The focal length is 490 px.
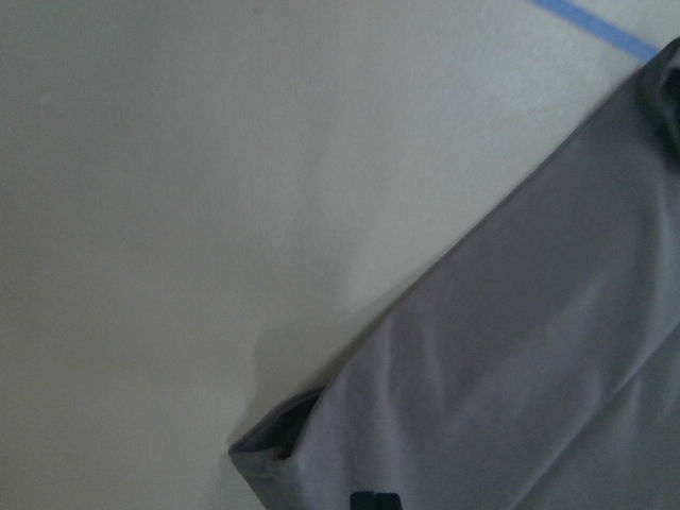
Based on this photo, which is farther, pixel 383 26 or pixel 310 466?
pixel 383 26

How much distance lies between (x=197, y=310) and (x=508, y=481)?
15.3 centimetres

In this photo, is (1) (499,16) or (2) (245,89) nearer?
(2) (245,89)

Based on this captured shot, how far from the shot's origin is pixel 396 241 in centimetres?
21.7

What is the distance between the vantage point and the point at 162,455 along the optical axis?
19.7cm

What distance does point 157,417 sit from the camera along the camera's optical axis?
19.7 centimetres

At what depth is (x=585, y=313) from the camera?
0.227 meters

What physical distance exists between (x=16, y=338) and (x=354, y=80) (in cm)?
17.2

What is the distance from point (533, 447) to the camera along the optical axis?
22.0 centimetres

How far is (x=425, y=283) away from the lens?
0.216m

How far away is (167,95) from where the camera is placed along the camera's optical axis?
0.203 m

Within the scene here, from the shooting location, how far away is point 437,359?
21.4 cm

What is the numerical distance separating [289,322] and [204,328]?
3.5 centimetres

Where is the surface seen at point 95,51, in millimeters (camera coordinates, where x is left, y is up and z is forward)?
(99, 83, 199)

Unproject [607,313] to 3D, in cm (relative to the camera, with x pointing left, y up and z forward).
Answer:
(-12.4, -2.6, 22.9)

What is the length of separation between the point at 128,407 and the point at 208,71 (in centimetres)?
14.0

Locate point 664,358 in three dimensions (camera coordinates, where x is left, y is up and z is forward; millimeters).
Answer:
(-153, -48, 233)

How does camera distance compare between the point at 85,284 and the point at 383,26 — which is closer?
the point at 85,284

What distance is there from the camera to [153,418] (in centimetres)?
19.7

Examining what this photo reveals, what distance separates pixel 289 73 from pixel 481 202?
10.2 cm

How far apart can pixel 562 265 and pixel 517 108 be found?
0.247ft
